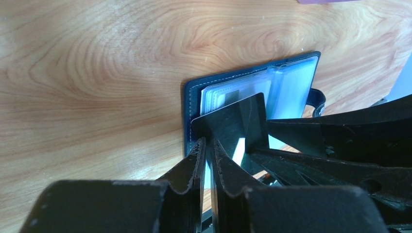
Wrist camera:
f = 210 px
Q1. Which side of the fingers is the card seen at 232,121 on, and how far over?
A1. 0.018 m to the right

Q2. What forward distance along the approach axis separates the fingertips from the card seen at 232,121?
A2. 0.013 m

